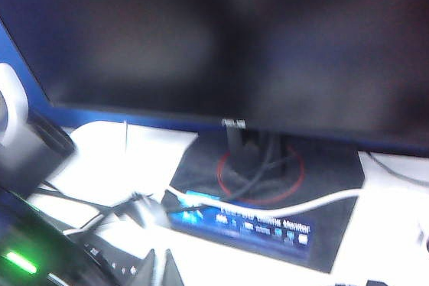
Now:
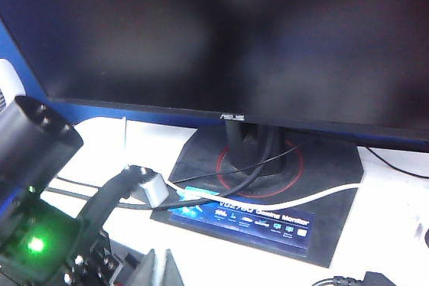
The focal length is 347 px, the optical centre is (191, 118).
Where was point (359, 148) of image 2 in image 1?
[360, 154]
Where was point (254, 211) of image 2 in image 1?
[255, 217]
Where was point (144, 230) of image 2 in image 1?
[145, 236]
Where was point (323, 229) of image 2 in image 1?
[324, 236]
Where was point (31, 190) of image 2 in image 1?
moved
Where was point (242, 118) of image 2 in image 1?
[243, 123]
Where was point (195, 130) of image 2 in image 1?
[195, 135]
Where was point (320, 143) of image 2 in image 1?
[320, 148]
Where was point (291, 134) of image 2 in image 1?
[292, 139]
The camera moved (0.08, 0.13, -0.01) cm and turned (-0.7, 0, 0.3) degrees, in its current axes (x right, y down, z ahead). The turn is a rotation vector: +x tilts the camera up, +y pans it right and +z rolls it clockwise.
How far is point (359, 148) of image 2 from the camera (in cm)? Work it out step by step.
Match in image 1: (360, 154)
Lens distortion: small
Without the rotation = (360, 154) rotated by (0.7, 0, -0.3) degrees = (360, 149)
Parallax in x = 360 − 359 = 1 px, too small to triangulate
Estimated depth ≈ 50.3 cm
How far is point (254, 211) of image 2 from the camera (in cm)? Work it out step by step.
Match in image 1: (255, 217)
Lens distortion: small
Without the rotation = (255, 217) rotated by (0.7, 0, -0.3) degrees = (255, 212)
Parallax in x = 255 − 254 = 1 px, too small to triangulate
Estimated depth ≈ 44.5 cm
